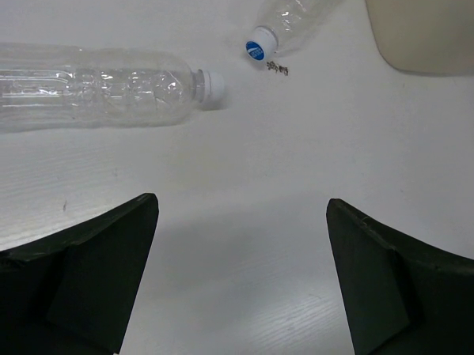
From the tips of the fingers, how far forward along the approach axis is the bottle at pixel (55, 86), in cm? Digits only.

13.0

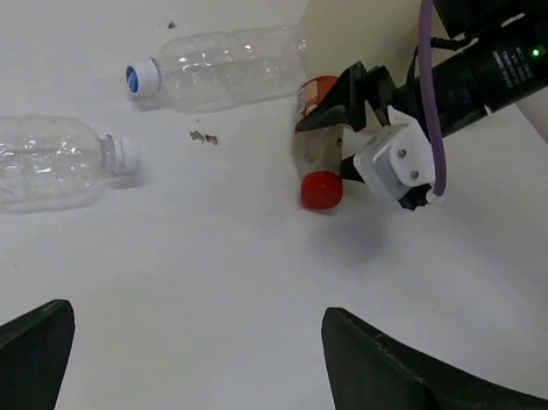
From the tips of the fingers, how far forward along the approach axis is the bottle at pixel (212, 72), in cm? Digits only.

38.8

